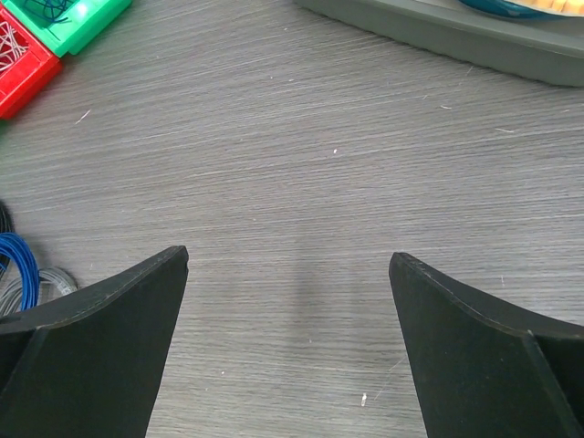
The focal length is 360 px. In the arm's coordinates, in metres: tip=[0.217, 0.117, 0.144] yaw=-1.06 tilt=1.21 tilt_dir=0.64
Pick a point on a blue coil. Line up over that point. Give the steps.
Blue coil: pixel (15, 248)
Spot straight below the gripper: (345, 295)
Offset right in the picture ≈ -0.322 m
Offset up in the picture ≈ 0.050 m
Picture right, in the arm's axes = (cos(yaw), sin(yaw)) = (cos(-1.06), sin(-1.06)) = (0.489, -0.872)
Picture up, in the arm's axes = (-sin(yaw), cos(yaw)) = (0.872, 0.489)
Move = offset right · picture right + offset up · picture up = -0.322 · (0.489, -0.872) + 0.050 · (0.872, 0.489) = (-0.114, 0.305) m
Target = tip + move = (0.217, 0.117) + (-0.114, 0.305) = (0.103, 0.422) m
Distance to move = √((-0.114)² + 0.305²) = 0.326 m
Already lined up (within 0.02 m)? 0.326 ≥ 0.02, so no
